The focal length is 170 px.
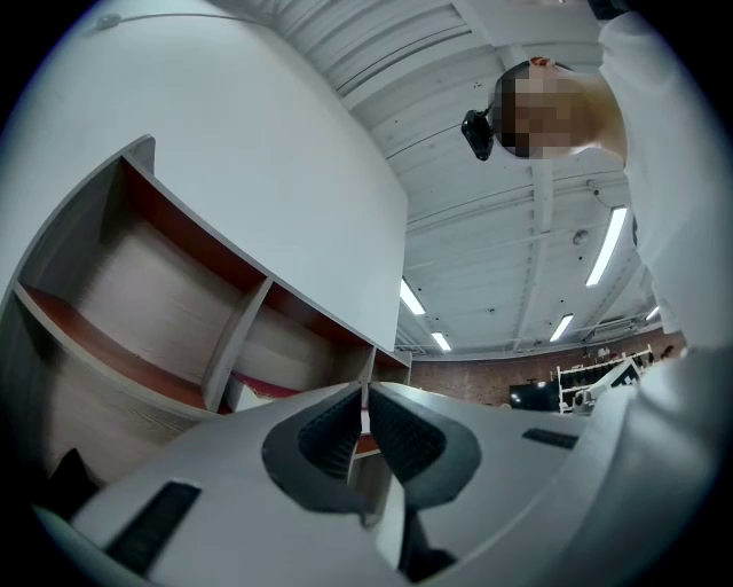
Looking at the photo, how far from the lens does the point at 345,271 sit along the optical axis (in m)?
0.607

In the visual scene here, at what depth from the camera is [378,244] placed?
0.850 meters

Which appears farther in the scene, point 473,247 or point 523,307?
point 523,307

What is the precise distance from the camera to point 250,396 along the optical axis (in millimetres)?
177

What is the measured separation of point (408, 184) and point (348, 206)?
1171mm

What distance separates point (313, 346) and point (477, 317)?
3607 mm

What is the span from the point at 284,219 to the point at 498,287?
9.942ft

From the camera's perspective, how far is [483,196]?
1.385 metres

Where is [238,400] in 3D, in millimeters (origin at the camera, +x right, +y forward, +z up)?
(-170, 179, -143)

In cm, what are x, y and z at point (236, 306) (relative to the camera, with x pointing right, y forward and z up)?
(-25.4, 29.3, -2.5)

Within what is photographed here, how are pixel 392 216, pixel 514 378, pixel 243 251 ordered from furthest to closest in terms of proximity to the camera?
1. pixel 514 378
2. pixel 392 216
3. pixel 243 251

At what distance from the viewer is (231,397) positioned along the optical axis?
0.193m

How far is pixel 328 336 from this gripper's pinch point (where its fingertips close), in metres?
0.361

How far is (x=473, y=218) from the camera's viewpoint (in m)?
1.604

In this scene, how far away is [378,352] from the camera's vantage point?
0.499 metres

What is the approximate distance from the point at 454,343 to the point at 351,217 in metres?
4.829

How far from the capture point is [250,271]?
245mm

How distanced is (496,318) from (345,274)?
370.2 centimetres

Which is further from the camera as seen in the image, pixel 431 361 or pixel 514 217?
pixel 431 361

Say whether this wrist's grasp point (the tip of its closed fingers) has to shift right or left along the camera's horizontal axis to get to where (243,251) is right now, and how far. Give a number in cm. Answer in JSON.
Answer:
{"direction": "left", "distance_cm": 19.3}

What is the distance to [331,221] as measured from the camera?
1.920ft

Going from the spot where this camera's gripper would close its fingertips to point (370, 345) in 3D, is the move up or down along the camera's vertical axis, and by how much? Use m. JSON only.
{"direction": "down", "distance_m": 0.082}

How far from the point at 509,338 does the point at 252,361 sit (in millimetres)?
5178

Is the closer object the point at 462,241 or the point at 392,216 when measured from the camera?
the point at 392,216

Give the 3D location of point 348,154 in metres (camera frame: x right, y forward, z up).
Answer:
(-0.091, 0.778, 0.754)

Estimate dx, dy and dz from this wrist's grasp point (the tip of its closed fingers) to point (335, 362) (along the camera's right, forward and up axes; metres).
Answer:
(-0.098, 0.370, -0.148)

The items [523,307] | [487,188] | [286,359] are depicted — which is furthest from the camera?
[523,307]
